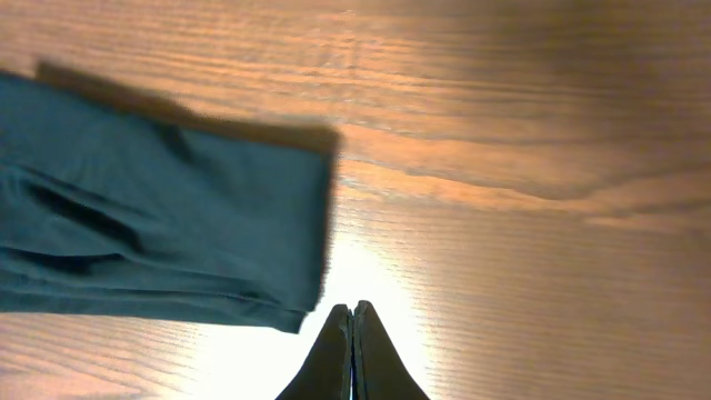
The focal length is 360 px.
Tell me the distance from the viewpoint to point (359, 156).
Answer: 26 centimetres.
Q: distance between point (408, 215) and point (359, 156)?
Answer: 5 centimetres.
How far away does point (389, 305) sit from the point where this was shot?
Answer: 26 centimetres.
